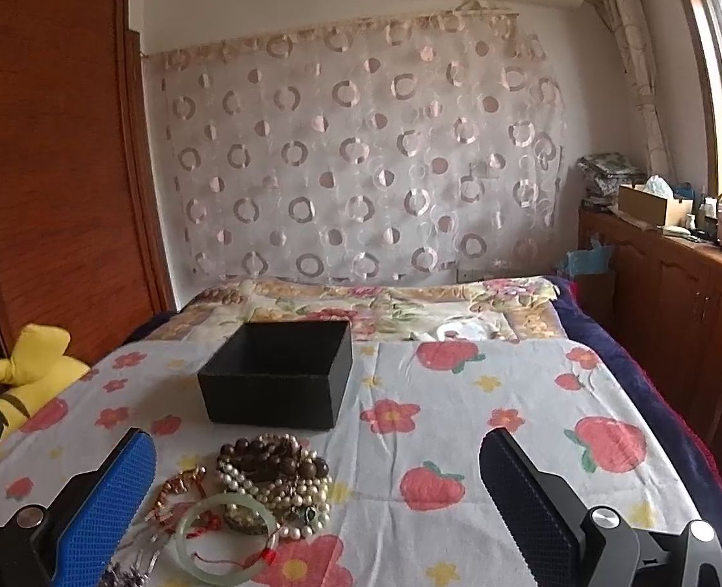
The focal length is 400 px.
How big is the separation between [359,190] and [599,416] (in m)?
1.956

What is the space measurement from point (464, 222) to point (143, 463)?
2.201 metres

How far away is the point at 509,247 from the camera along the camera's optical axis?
7.037ft

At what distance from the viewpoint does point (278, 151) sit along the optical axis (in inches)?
82.80

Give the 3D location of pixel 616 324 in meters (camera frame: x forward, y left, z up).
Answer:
(1.672, -1.260, -0.124)

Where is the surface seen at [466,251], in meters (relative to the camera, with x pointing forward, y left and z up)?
(2.203, -0.595, 0.237)

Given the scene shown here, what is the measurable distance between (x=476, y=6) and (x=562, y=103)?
28.28 inches

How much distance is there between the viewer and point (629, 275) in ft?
5.122

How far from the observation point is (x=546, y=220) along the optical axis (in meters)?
2.071

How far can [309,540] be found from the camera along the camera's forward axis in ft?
0.753

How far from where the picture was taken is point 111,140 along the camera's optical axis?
110.7cm

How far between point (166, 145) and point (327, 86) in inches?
40.45

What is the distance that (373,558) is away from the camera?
213 millimetres

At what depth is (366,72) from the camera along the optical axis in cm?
193.3

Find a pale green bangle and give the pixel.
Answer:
(223,540)

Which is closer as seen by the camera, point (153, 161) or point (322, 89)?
point (322, 89)

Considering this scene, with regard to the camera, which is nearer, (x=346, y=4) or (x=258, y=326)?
(x=258, y=326)

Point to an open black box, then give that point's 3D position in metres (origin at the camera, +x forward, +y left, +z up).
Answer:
(278,381), at (0.335, 0.071, -0.076)

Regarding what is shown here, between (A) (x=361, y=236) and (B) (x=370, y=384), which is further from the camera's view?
(A) (x=361, y=236)
